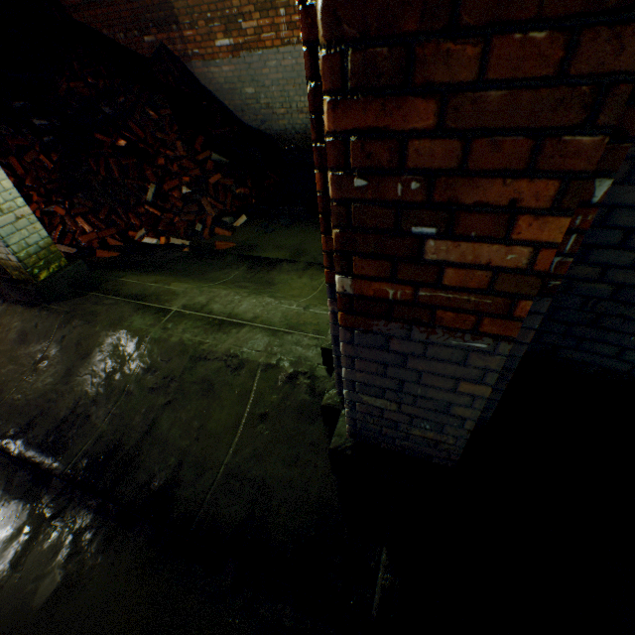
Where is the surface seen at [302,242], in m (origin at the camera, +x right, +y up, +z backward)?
(-0.25, 1.22, -5.18)

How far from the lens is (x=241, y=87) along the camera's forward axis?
6199 millimetres

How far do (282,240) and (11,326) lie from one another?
3648 mm

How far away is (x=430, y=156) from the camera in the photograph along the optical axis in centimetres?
84

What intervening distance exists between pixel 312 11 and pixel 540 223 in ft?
2.97

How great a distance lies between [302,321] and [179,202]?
4.43 metres

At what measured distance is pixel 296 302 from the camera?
331 cm

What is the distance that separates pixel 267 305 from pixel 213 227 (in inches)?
127

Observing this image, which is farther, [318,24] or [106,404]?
[106,404]

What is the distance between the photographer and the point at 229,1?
530 centimetres

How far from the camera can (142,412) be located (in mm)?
2830

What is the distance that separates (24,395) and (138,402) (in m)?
1.30

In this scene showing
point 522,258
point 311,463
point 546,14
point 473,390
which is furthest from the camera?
point 311,463

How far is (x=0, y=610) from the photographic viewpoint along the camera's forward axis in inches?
80.5

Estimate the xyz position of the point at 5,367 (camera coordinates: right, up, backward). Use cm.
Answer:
(-336, -54, -342)

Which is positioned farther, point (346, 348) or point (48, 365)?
point (48, 365)

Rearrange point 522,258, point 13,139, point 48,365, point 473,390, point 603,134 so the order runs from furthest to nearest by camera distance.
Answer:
point 13,139, point 48,365, point 473,390, point 522,258, point 603,134

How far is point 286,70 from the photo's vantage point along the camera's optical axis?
5754 mm

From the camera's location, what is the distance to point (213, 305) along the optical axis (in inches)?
134

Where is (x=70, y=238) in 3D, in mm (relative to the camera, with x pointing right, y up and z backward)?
(-4177, 1336, -5379)

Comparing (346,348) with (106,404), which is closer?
(346,348)

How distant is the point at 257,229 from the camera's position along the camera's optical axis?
5.58 metres

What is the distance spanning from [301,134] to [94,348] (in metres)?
5.47
